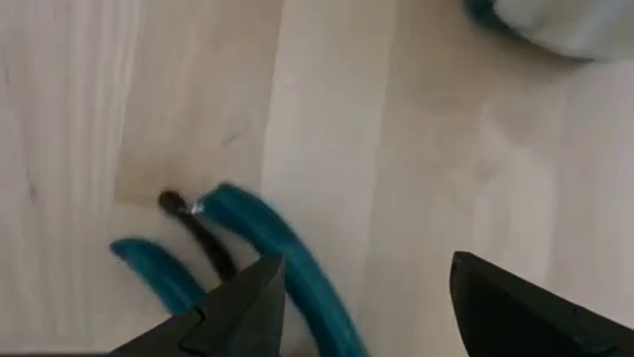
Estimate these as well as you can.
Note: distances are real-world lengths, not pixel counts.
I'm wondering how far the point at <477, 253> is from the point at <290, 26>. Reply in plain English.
My estimate is 125 mm.
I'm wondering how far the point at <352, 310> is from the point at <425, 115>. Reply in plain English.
My estimate is 88 mm.
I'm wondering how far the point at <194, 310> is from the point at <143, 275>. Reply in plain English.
My estimate is 76 mm.
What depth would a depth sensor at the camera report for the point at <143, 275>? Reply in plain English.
The point at <143, 275> sits about 138 mm away.
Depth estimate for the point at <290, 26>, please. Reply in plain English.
I'd say 164 mm.
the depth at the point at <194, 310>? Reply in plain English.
Its depth is about 72 mm.
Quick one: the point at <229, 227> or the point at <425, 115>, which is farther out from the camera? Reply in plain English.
The point at <425, 115> lies farther out.
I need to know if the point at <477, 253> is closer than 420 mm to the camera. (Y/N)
Y.
